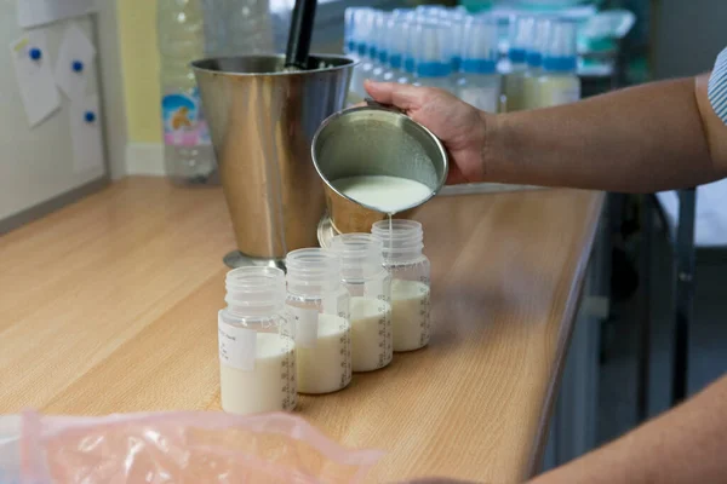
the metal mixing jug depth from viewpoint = 145 centimetres.
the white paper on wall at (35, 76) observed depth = 169 centimetres.
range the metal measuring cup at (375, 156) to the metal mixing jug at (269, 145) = 12 centimetres.
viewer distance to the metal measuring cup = 140 centimetres.
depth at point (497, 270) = 150 centimetres.
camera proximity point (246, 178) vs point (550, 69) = Point (246, 178).
